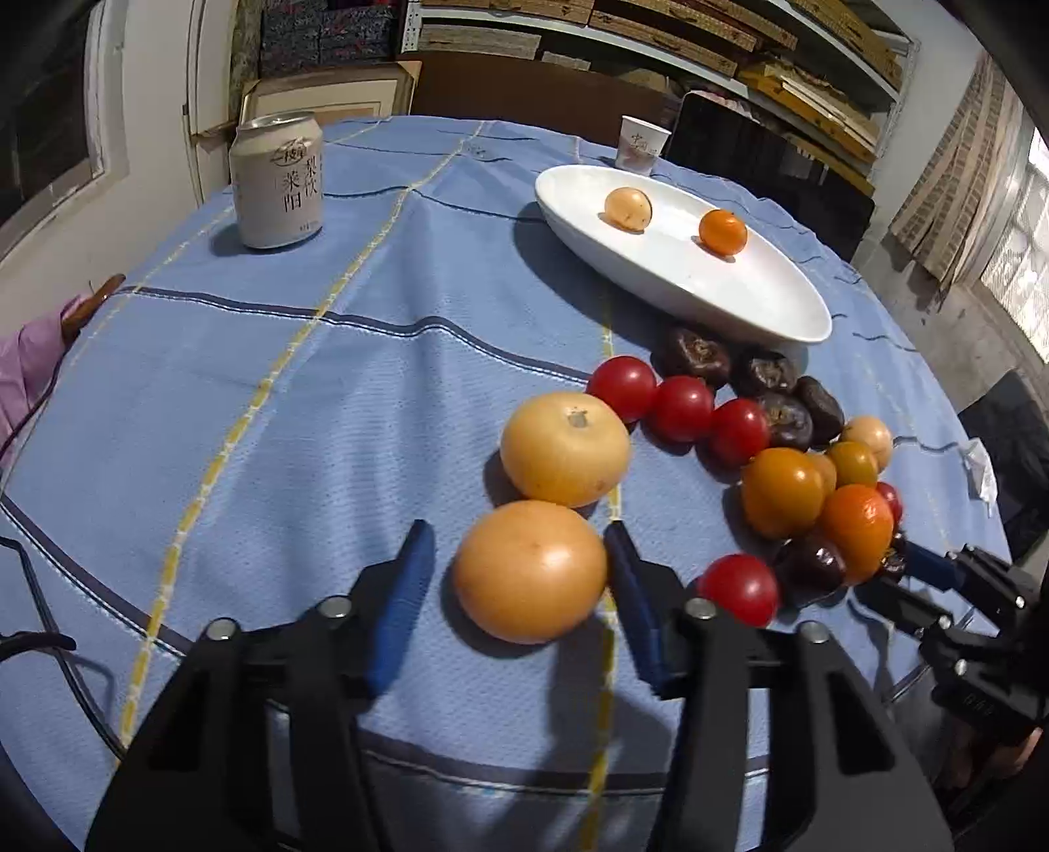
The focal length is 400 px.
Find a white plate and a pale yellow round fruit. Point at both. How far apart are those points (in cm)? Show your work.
White plate: at (759, 297), depth ≈ 28.5 cm
Pale yellow round fruit: at (566, 445), depth ≈ 12.3 cm
Difference across the image ≈ 22.4 cm
Depth difference = 28.5 − 12.3 = 16.2 cm
Straight-line distance = √(difference across the image² + depth difference²) = √(22.4² + 16.2²) = 27.6 cm
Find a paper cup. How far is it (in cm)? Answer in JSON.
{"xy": [642, 140], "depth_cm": 43.0}
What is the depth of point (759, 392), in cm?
19.0
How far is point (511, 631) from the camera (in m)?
0.097
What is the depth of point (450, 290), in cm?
20.5
